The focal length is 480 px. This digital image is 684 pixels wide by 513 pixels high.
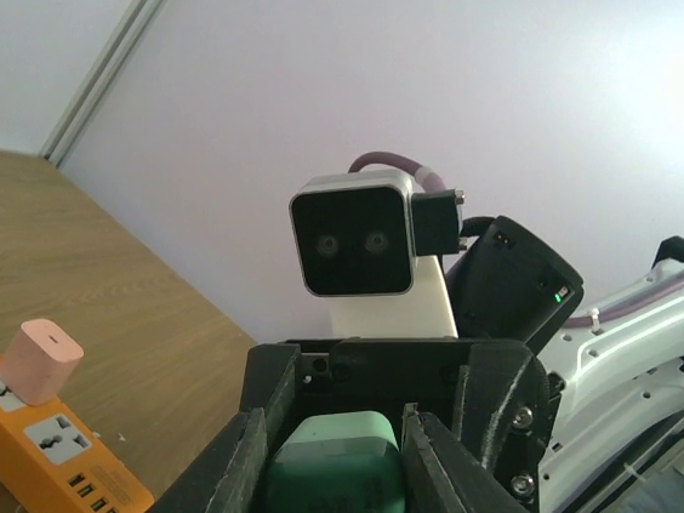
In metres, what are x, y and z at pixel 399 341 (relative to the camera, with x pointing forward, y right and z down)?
(0.168, 0.020, 0.030)

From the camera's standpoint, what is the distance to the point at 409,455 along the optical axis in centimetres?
8.4

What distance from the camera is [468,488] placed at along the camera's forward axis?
63 mm

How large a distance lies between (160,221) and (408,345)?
69.0 centimetres

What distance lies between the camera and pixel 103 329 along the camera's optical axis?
19.35 inches

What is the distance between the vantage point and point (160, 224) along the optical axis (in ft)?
2.533

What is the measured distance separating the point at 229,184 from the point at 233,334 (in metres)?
0.235

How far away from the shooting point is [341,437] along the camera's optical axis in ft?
0.310

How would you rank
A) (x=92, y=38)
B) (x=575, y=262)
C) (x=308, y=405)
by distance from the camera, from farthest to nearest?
(x=92, y=38)
(x=575, y=262)
(x=308, y=405)

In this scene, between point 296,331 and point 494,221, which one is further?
point 296,331

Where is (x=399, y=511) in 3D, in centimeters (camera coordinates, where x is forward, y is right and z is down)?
(8.1, 1.0, 4.4)

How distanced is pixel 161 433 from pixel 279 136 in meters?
0.468

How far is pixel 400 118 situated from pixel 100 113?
1.618ft

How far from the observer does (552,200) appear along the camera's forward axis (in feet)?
2.205

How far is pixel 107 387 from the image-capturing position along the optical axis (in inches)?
16.76

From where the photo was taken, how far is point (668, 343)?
338 millimetres

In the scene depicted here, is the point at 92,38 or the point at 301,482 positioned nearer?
the point at 301,482

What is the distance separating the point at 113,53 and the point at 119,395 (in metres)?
0.577

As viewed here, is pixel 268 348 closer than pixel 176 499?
No

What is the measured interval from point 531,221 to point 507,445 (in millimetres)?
580

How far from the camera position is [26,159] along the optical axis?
696 mm

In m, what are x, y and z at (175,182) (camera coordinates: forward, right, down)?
(0.765, -0.269, -0.119)

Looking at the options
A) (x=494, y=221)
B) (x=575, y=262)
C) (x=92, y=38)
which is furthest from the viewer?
(x=92, y=38)
